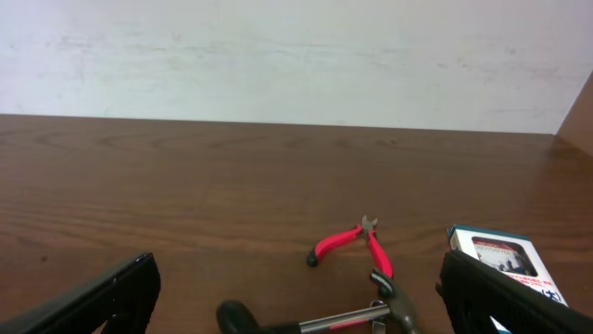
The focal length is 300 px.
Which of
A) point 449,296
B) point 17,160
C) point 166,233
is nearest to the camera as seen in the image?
point 449,296

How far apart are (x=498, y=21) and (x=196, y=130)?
0.561m

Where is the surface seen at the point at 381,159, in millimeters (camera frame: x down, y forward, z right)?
(-11, 510, 148)

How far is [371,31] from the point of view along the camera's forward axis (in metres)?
0.510

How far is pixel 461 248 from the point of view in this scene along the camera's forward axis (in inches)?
12.14

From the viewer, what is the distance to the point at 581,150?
1.868ft

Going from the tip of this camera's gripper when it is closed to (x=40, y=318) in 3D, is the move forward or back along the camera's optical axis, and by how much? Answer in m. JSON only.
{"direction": "back", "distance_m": 0.039}

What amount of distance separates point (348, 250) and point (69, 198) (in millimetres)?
359

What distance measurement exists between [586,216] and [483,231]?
0.626 ft

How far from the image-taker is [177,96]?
57.7cm

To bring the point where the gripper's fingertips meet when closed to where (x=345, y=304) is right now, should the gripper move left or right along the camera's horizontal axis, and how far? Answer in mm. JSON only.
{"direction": "right", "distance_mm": 47}

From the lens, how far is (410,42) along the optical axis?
52.0cm

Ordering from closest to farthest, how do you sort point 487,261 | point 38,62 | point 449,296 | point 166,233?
point 449,296, point 487,261, point 166,233, point 38,62

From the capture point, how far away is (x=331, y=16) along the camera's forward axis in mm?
498

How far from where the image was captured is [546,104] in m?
0.581

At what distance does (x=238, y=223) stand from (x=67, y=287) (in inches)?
6.78

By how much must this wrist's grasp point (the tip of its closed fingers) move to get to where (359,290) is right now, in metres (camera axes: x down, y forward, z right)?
(0.084, 0.190, 0.062)

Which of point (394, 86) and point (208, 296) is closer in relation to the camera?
point (208, 296)

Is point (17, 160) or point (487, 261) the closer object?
point (487, 261)

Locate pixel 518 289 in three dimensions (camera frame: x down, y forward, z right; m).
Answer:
(0.028, 0.067, 0.050)

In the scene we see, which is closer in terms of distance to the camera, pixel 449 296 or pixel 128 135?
pixel 449 296

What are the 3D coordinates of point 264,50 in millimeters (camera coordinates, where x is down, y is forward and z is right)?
(-202, 528, -51)

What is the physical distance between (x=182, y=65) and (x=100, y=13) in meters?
0.151

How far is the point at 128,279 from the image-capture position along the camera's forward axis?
7.9cm

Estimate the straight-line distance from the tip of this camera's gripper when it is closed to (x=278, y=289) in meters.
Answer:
0.206

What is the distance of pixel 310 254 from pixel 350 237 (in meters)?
0.054

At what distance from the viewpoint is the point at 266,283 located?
0.946 ft
